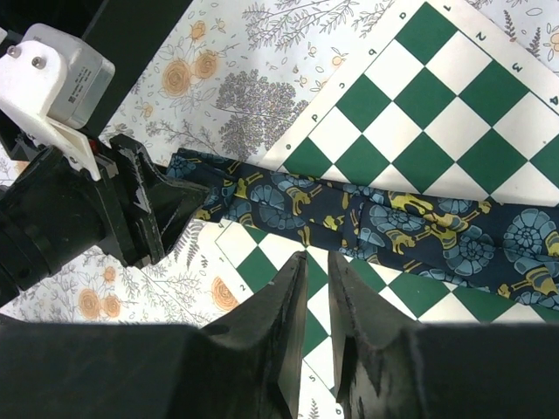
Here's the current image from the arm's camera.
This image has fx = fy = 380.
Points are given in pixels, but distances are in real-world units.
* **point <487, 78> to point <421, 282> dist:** 0.171 metres
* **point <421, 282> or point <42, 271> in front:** Point <42, 271>
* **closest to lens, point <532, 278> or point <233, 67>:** Point <532, 278>
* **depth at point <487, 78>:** 0.277 metres
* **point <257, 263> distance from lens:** 0.380 metres
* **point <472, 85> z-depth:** 0.282 metres
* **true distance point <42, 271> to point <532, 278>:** 0.323 metres
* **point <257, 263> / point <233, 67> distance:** 0.199 metres
